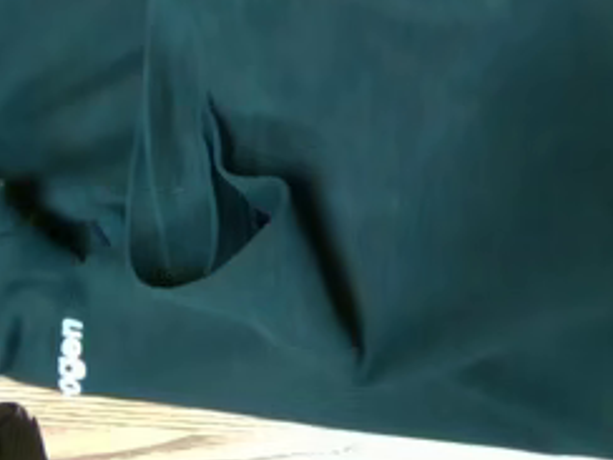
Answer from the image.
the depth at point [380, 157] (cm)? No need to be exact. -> Approx. 28 cm
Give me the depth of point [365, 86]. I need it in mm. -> Approx. 276 mm
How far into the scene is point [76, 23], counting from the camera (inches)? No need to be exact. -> Approx. 12 in
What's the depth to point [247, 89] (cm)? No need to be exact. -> Approx. 28 cm
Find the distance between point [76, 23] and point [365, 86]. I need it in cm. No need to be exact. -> Approx. 12 cm
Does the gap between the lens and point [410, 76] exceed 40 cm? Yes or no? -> No
